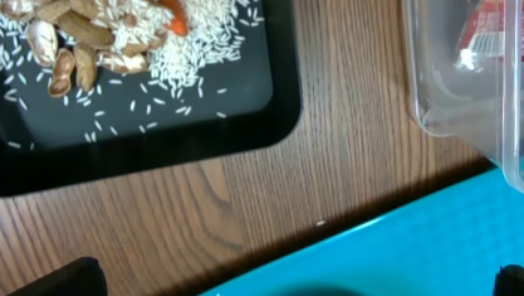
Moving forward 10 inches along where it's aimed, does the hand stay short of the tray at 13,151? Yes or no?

no

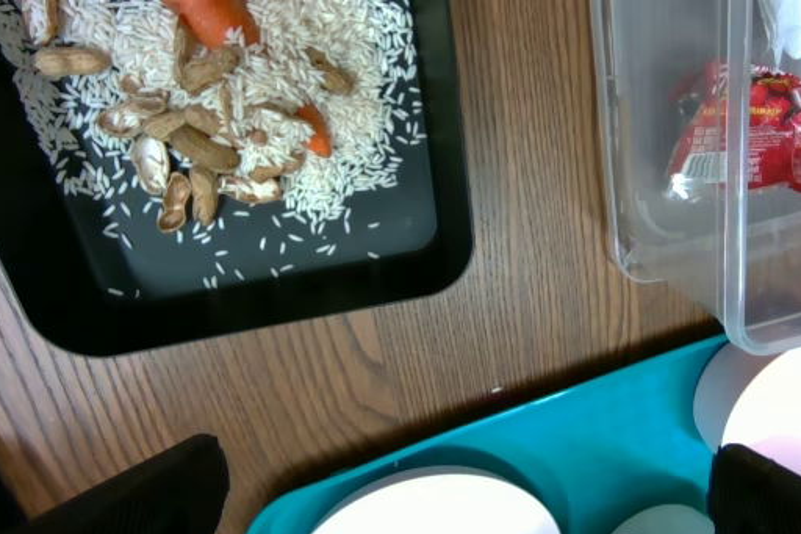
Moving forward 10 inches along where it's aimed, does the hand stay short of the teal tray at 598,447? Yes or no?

no

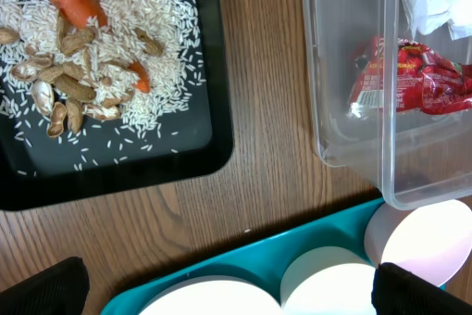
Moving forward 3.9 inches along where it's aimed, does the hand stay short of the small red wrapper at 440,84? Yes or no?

yes

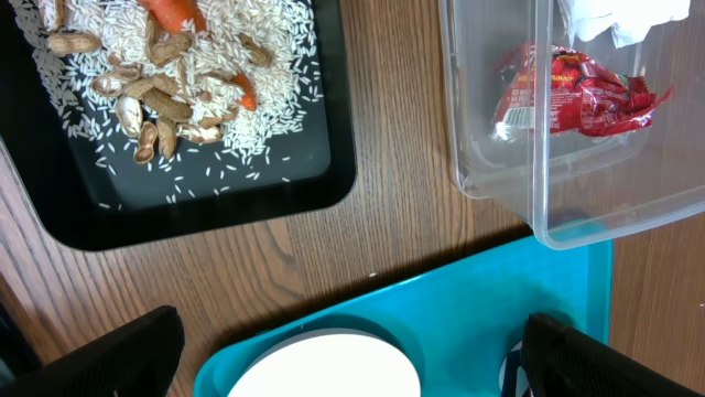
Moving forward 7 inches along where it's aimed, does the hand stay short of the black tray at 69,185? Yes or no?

no

